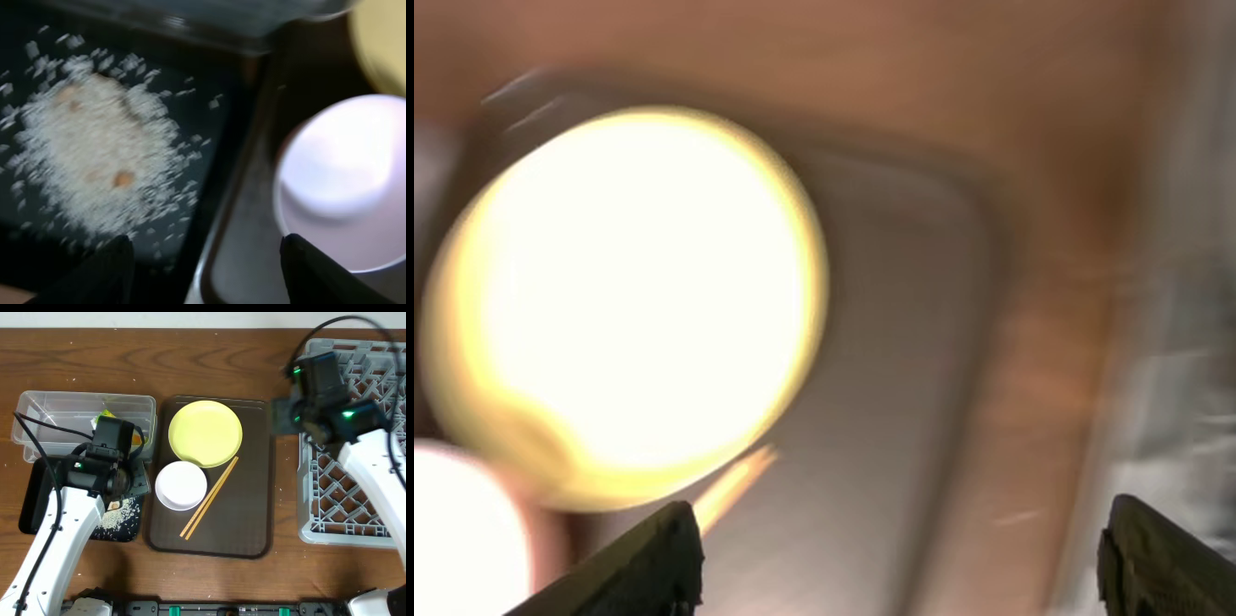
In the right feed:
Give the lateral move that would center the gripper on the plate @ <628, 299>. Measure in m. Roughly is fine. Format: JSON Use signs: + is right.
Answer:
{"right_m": -0.14}
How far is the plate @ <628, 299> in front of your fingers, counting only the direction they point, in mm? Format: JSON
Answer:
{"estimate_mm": 213}
